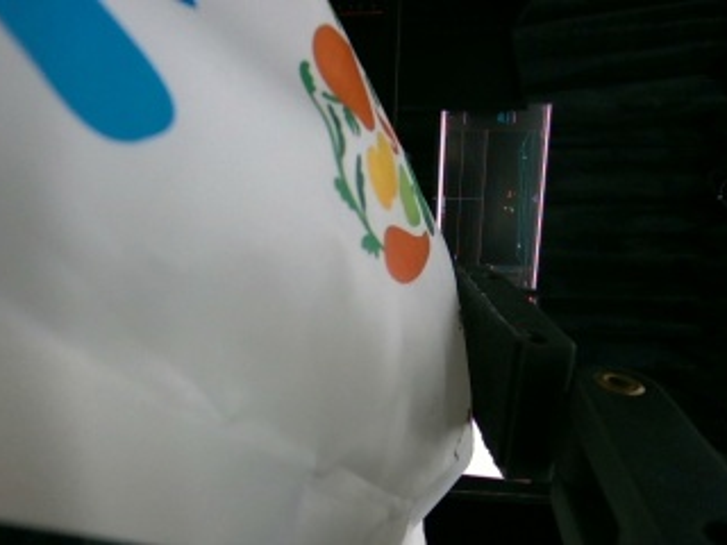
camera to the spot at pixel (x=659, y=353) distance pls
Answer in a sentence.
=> The distance from the camera to the spot at pixel (x=659, y=353) is 8.6 feet.
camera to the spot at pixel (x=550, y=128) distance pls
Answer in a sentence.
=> The distance from the camera to the spot at pixel (x=550, y=128) is 8.0 feet.
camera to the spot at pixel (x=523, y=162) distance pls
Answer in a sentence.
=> The distance from the camera to the spot at pixel (x=523, y=162) is 8.1 feet.
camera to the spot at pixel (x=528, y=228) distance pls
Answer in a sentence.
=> The distance from the camera to the spot at pixel (x=528, y=228) is 8.3 feet.
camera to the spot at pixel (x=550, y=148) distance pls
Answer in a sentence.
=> The distance from the camera to the spot at pixel (x=550, y=148) is 8.1 feet.
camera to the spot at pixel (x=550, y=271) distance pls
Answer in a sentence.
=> The distance from the camera to the spot at pixel (x=550, y=271) is 8.5 feet.
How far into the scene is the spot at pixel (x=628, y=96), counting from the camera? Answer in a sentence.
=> The estimated depth of the spot at pixel (x=628, y=96) from the camera is 7.8 feet.
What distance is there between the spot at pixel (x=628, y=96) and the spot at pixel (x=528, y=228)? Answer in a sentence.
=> The actual distance between the spot at pixel (x=628, y=96) and the spot at pixel (x=528, y=228) is close to 2.4 feet.
